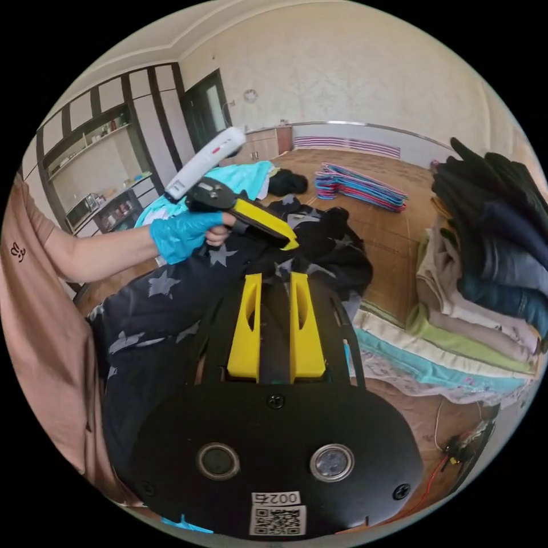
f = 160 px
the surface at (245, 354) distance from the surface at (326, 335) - 1.6in
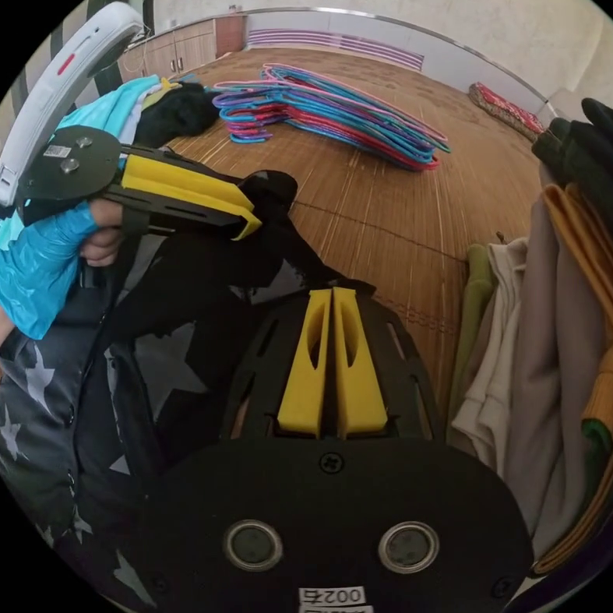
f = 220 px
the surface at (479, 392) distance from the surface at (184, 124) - 20.8in
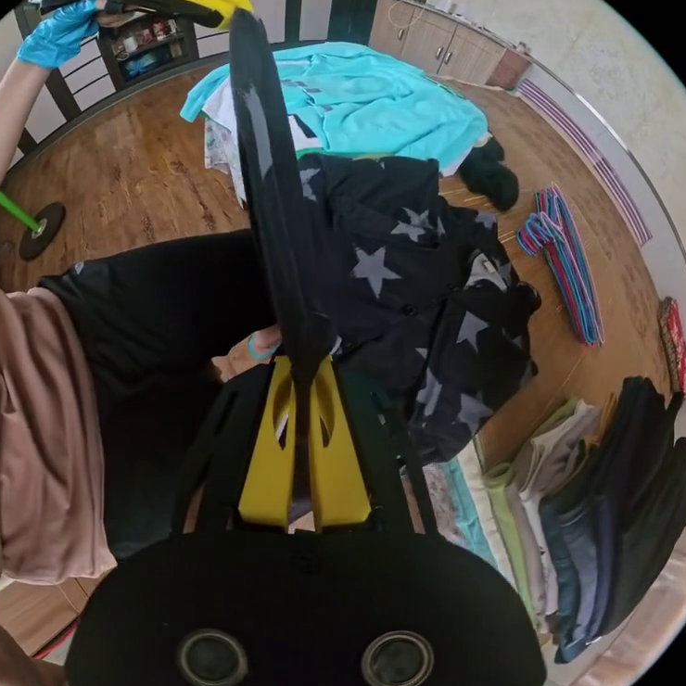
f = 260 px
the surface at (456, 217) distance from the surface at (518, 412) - 15.9in
